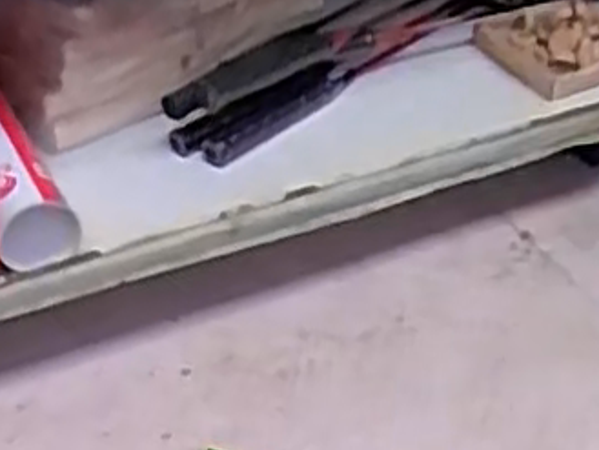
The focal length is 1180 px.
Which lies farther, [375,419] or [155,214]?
[155,214]

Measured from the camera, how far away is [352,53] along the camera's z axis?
1.129 meters

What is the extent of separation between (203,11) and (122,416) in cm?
35.5

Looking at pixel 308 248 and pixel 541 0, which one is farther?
pixel 541 0

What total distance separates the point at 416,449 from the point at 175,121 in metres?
0.346

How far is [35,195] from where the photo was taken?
86.3cm

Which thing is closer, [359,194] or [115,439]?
[115,439]

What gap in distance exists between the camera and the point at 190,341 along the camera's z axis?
1000 millimetres

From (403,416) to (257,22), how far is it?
44.7 cm

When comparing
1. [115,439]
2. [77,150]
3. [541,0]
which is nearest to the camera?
[115,439]

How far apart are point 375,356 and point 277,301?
10.3 centimetres

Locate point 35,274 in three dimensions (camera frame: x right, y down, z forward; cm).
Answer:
(-20.0, 3.7, 88.9)

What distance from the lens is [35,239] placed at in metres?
0.882

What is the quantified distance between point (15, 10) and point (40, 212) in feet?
0.684

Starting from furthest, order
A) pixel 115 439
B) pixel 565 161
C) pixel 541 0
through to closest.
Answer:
pixel 541 0 > pixel 565 161 > pixel 115 439

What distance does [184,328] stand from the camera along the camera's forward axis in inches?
39.93

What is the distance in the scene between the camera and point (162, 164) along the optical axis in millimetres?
1030

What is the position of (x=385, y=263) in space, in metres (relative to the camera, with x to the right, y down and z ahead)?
(0.080, 0.036, 1.097)

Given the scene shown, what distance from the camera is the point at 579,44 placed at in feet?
4.154

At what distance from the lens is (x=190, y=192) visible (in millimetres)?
1040

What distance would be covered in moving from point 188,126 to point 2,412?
0.950ft

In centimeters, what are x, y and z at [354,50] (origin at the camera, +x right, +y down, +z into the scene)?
(5.2, -16.7, 112.8)

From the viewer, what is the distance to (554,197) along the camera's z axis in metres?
1.269
